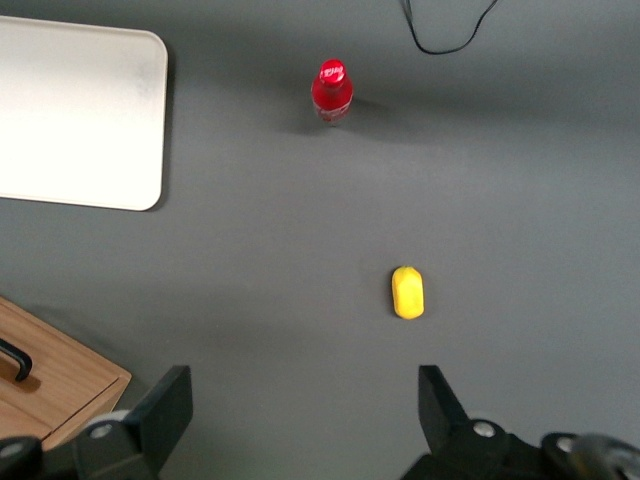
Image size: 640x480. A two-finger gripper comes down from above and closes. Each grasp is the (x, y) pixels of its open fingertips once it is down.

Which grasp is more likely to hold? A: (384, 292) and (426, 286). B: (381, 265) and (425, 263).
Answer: A

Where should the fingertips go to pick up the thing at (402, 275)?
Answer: [[385, 291], [425, 288]]

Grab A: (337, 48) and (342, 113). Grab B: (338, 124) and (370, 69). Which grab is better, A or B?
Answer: A

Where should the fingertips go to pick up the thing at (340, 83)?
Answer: [[305, 91], [360, 74]]

